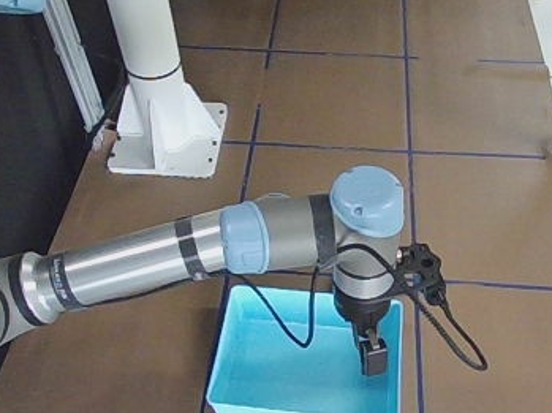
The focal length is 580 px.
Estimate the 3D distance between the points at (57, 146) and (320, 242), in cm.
117.8
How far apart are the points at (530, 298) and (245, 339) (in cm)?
59.5
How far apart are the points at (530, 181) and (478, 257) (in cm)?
28.5
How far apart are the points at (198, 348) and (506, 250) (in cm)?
69.8
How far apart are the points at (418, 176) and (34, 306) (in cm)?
97.1
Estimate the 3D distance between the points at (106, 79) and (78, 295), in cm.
82.9
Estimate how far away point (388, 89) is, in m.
1.618
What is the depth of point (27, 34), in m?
1.289
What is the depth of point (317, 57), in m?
1.697
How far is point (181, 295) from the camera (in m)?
1.215
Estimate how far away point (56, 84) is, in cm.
140.5
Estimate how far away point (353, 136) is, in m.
1.502
